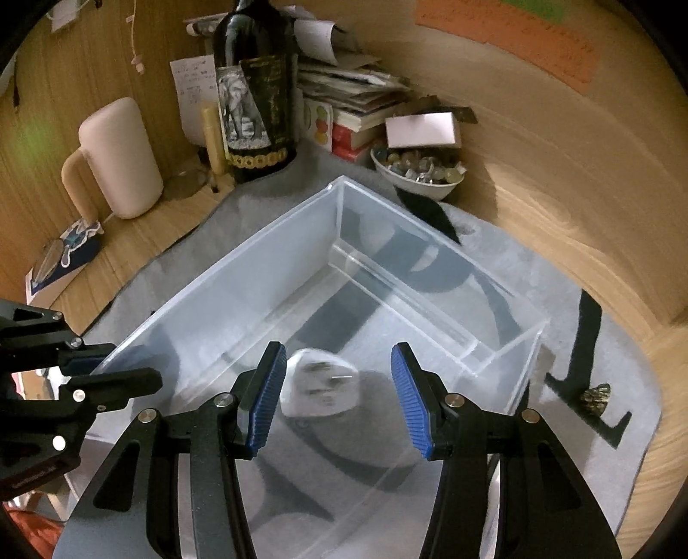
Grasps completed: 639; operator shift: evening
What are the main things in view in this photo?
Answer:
Clear plastic bin, dark bottle, mug, bowl, stacked papers, grey cloth, gripper
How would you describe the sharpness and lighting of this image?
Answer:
The scene is indoors with soft, uneven lighting, and the picture looks a little grainy and soft.
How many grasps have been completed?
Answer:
639 grasps
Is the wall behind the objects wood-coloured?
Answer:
Yes, it is
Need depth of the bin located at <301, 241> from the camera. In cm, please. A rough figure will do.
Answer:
17 cm.
